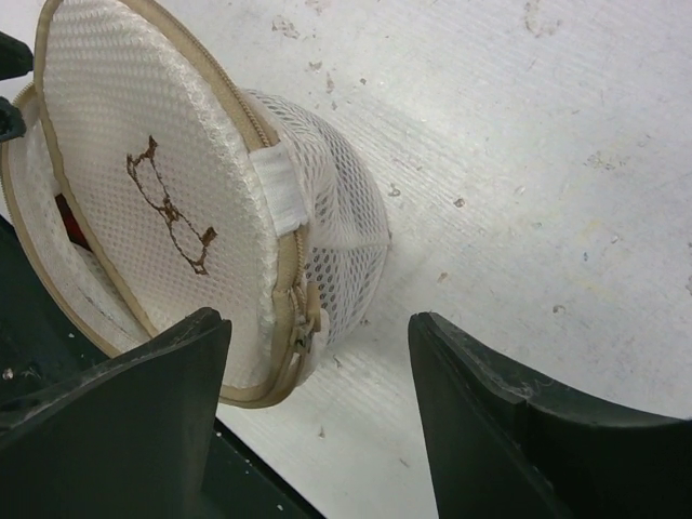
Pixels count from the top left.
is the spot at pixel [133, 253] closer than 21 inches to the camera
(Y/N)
Y
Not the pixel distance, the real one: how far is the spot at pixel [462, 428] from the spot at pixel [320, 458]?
It comes to 8.1 inches.
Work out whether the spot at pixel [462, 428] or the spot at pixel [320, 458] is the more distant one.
Looks like the spot at pixel [320, 458].
